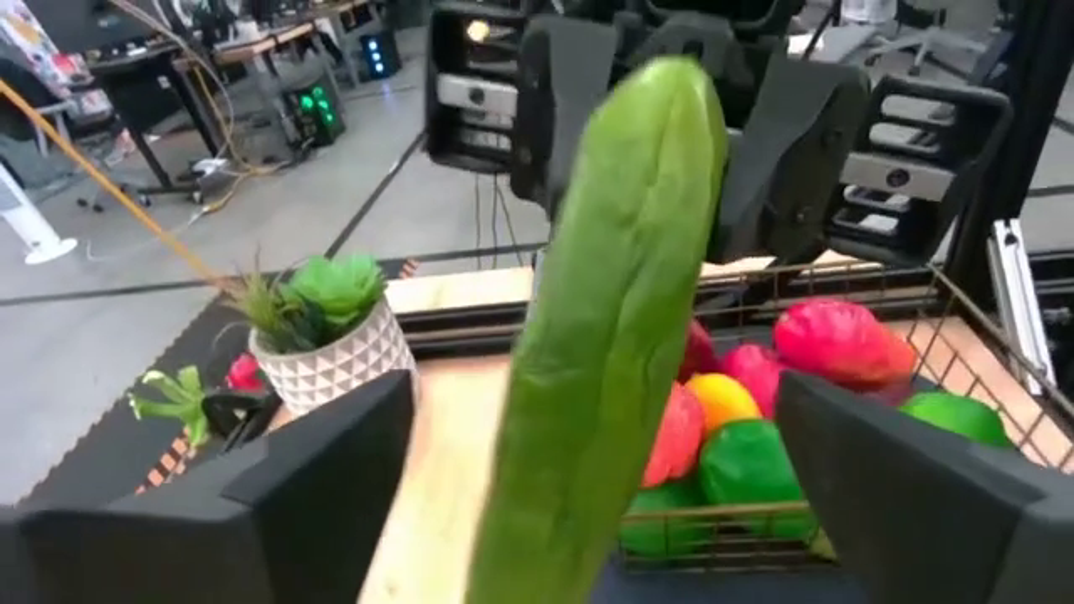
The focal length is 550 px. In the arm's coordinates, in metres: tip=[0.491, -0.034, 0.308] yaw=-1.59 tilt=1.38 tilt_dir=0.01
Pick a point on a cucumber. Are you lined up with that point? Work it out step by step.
Cucumber: at (598, 349)
Spot straight below the gripper: (591, 402)
Error right in the picture ≈ 0.003 m
Error up in the picture ≈ 0.000 m
Picture right, in the arm's axes = (cos(yaw), sin(yaw)) = (cos(-1.59), sin(-1.59)) = (-0.019, -1.000)
Picture up, in the arm's axes = (-sin(yaw), cos(yaw)) = (1.000, -0.019)
Move = error right × picture right + error up × picture up = 0.003 × (-0.019, -1.000) + 0.000 × (1.000, -0.019) = (0.000, -0.003) m
New position = tip + move = (0.491, -0.034) + (0.000, -0.003) = (0.491, -0.037) m
Length of the move = √(0.000² + (-0.003)²) = 0.003 m
Lined up (within 0.02 m)? 0.003 < 0.02, so yes
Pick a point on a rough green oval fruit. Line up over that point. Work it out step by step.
Rough green oval fruit: at (658, 537)
Spot straight below the gripper: (591, 402)
Error right in the picture ≈ 0.025 m
Error up in the picture ≈ 0.127 m, after correcting for the viewing angle (in raw pixels, the point is below the landing spot)
Picture right, in the arm's axes = (cos(yaw), sin(yaw)) = (cos(-1.59), sin(-1.59)) = (-0.019, -1.000)
Picture up, in the arm's axes = (-sin(yaw), cos(yaw)) = (1.000, -0.019)
Move = error right × picture right + error up × picture up = 0.025 × (-0.019, -1.000) + 0.127 × (1.000, -0.019) = (0.127, -0.027) m
New position = tip + move = (0.491, -0.034) + (0.127, -0.027) = (0.618, -0.061) m
Length of the move = √(0.127² + (-0.027)²) = 0.130 m
Lined up already (within 0.02 m)? 0.130 ≥ 0.02, so no
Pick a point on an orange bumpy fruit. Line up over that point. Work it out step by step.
Orange bumpy fruit: at (725, 396)
Spot straight below the gripper: (591, 402)
Error right in the picture ≈ 0.085 m
Error up in the picture ≈ 0.200 m
Picture right, in the arm's axes = (cos(yaw), sin(yaw)) = (cos(-1.59), sin(-1.59)) = (-0.019, -1.000)
Picture up, in the arm's axes = (-sin(yaw), cos(yaw)) = (1.000, -0.019)
Move = error right × picture right + error up × picture up = 0.085 × (-0.019, -1.000) + 0.200 × (1.000, -0.019) = (0.198, -0.089) m
New position = tip + move = (0.491, -0.034) + (0.198, -0.089) = (0.689, -0.123) m
Length of the move = √(0.198² + (-0.089)²) = 0.217 m
Lined up already (within 0.02 m)? 0.217 ≥ 0.02, so no
